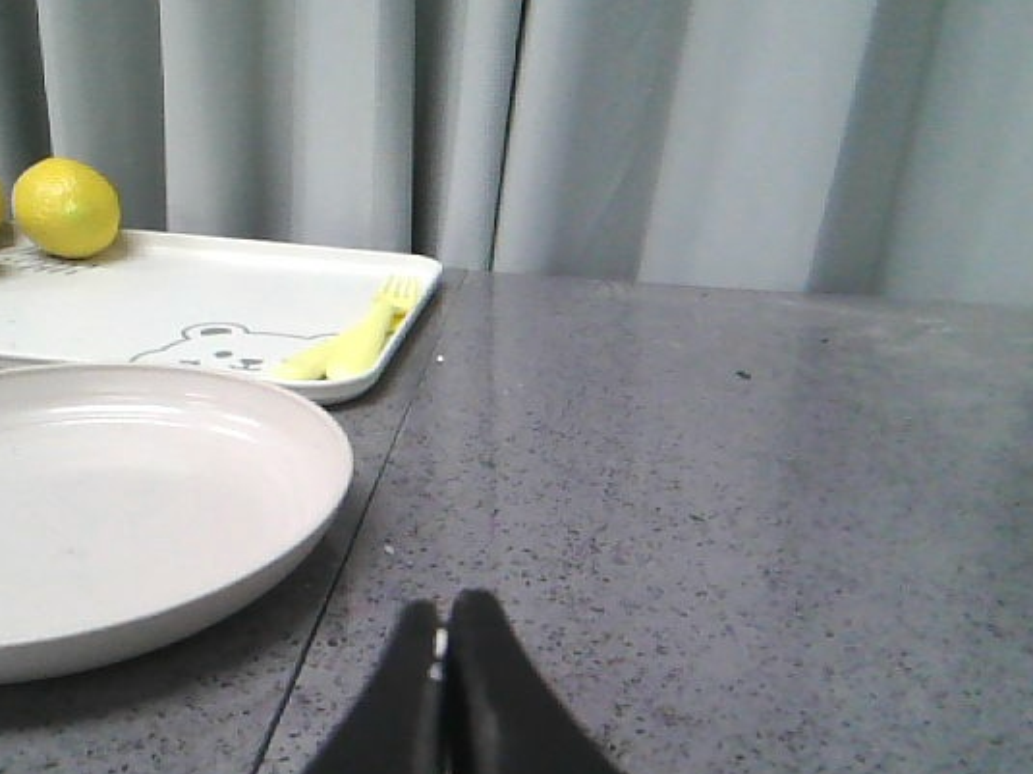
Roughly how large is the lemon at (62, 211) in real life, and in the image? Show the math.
Real size ~ 6.2 cm
Edge pixels: (33, 241), (100, 174)
Apparent size = sqrt((100 - 33)**2 + (241 - 174)**2) = 95 px
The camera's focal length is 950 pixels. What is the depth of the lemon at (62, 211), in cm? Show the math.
Depth = focal length * real size / apparent size = 950 * 6.2 / 95 = 62.0 cm
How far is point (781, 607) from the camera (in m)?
0.304
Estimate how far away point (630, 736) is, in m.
0.245
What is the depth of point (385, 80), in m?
0.664
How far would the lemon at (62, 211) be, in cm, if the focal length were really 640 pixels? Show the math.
Depth = focal length * real size / apparent size = 640 * 6.2 / 95 = 41.8 cm
